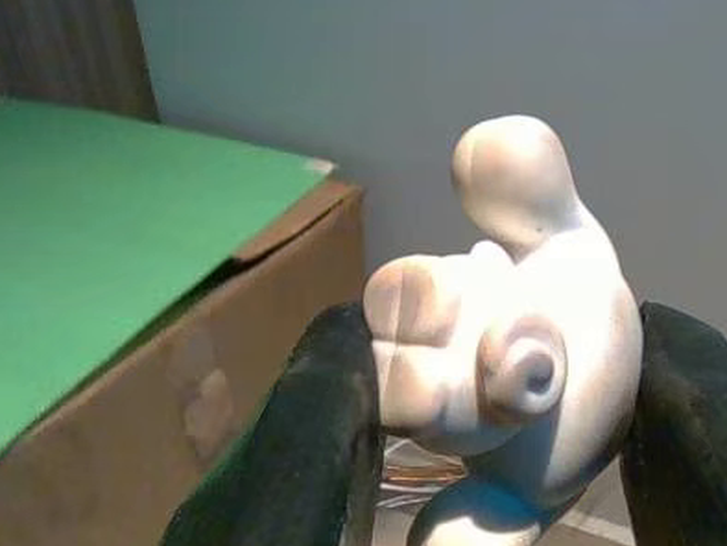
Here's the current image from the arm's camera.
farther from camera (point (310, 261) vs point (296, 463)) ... Point (310, 261).
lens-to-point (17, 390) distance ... 47cm.
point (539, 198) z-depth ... 9cm.
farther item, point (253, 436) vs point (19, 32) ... Point (19, 32).
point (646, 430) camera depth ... 8cm.
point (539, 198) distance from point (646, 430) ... 3cm.
